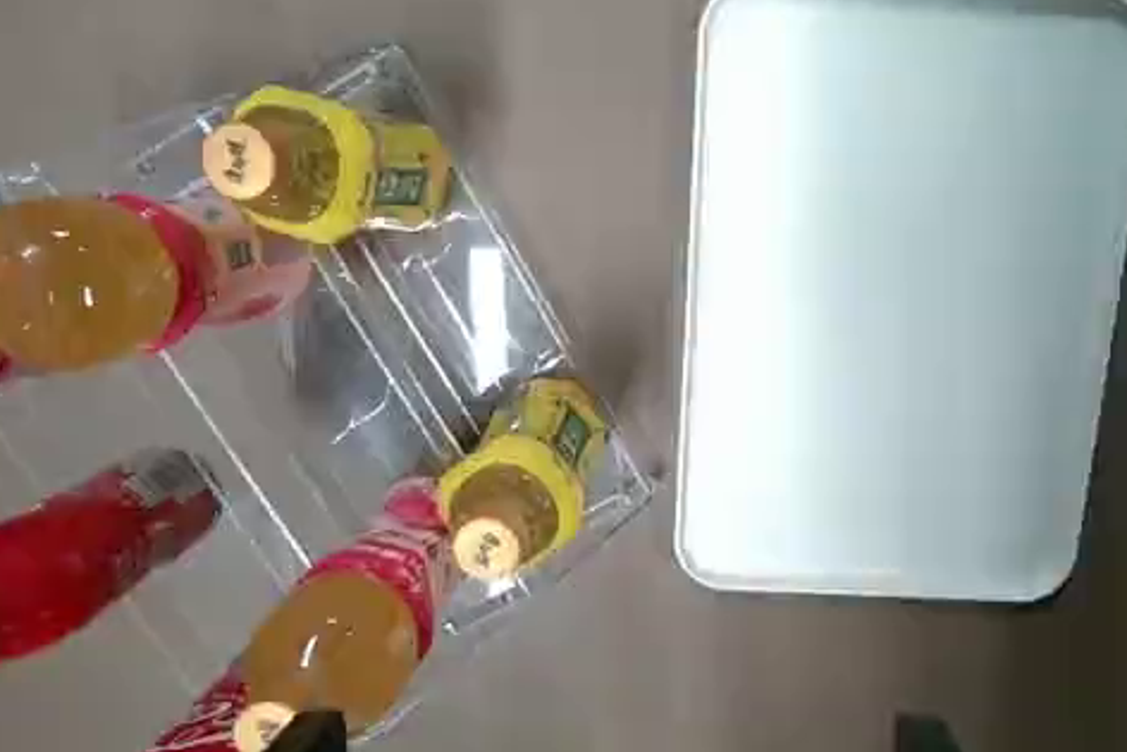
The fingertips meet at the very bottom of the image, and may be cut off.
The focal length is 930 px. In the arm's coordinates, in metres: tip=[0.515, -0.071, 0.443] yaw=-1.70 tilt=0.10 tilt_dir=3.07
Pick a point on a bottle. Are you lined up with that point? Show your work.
Bottle: pixel (41, 571)
Where the gripper would land: (669, 353)
Gap right in the picture: about -0.236 m
Gap up in the picture: about -0.045 m
Picture right, in the arm's axes = (cos(yaw), sin(yaw)) = (cos(-1.70), sin(-1.70)) = (-0.129, -0.992)
Picture up, in the arm's axes = (-sin(yaw), cos(yaw)) = (0.992, -0.129)
Move = gap right * picture right + gap up * picture up = -0.236 * (-0.129, -0.992) + (-0.045) * (0.992, -0.129) = (-0.014, 0.240) m
Goal = tip + move = (0.515, -0.071) + (-0.014, 0.240) = (0.501, 0.169) m
Distance to move = sqrt((-0.014)^2 + 0.240^2) = 0.240 m
Lined up (within 0.02 m)? 0.240 >= 0.02, so no
